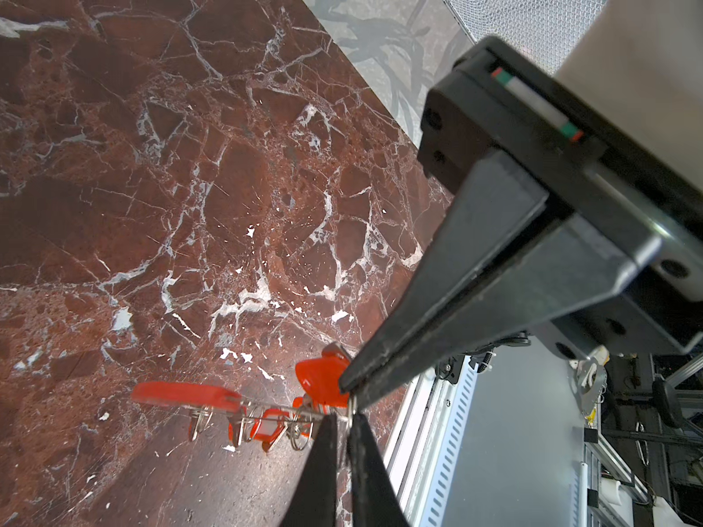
Q: How far into the scene is the spot at <267, 502>, counting from the camera (millimeters)? Digits only.
A: 304
Q: How far does the spot at <151, 463> sit from the spot at <40, 287> (millimeters)? Digits only.
A: 174
Q: depth from camera for the spot at <40, 287>
Measure in millimeters. Digits only.
A: 249
